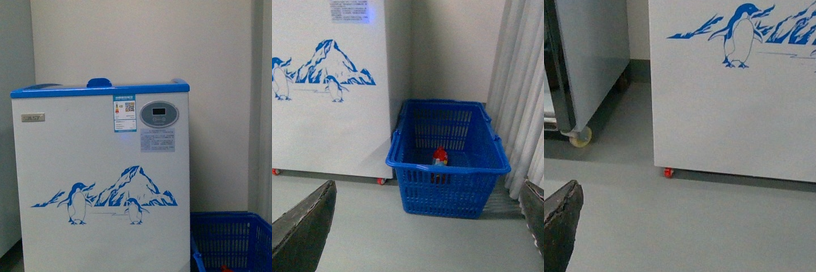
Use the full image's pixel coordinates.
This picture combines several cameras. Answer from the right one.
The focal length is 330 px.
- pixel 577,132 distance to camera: 94 cm
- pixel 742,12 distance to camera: 63 cm
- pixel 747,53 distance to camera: 67 cm
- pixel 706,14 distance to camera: 64 cm
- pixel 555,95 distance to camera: 81 cm
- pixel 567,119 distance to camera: 84 cm
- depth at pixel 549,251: 8 cm
